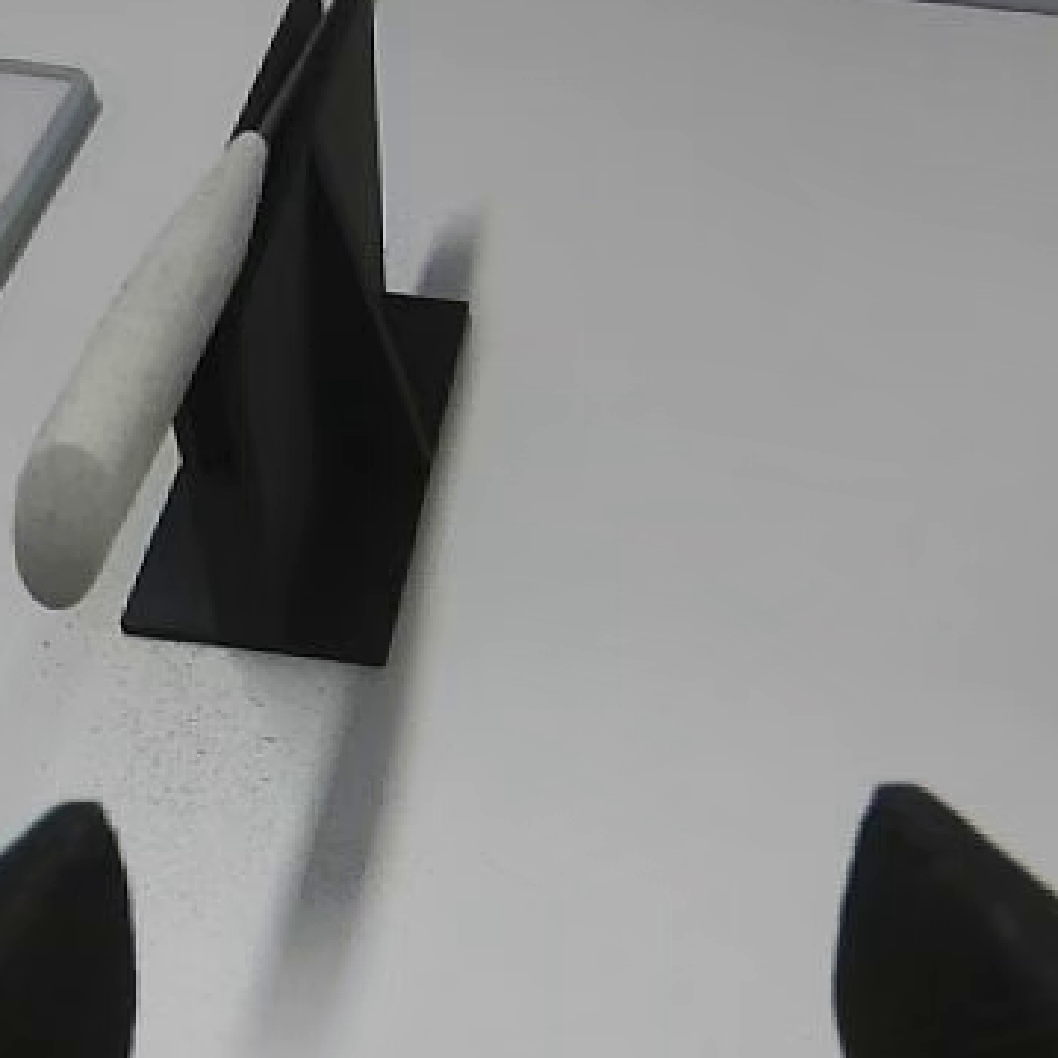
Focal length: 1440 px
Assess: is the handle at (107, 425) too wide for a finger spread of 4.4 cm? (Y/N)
N
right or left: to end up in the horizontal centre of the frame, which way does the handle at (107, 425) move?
Right
